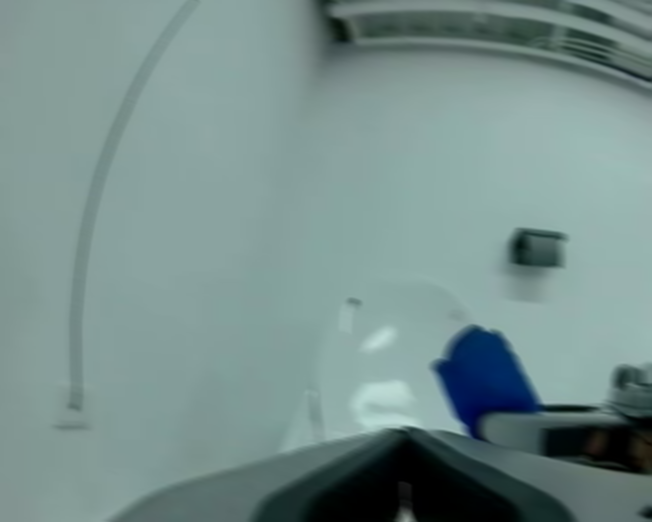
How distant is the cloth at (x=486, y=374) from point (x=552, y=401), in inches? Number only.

33.3

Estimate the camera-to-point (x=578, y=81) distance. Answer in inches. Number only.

42.8

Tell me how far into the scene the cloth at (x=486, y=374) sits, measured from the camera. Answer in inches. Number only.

6.4

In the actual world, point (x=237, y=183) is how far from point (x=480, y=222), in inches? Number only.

37.1

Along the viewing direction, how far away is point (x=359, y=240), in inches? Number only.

41.3

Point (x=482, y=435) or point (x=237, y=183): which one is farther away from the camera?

point (x=237, y=183)

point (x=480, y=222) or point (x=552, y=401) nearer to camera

point (x=552, y=401)

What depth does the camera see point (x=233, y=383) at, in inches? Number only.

39.0

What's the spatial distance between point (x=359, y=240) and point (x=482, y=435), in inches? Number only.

36.4

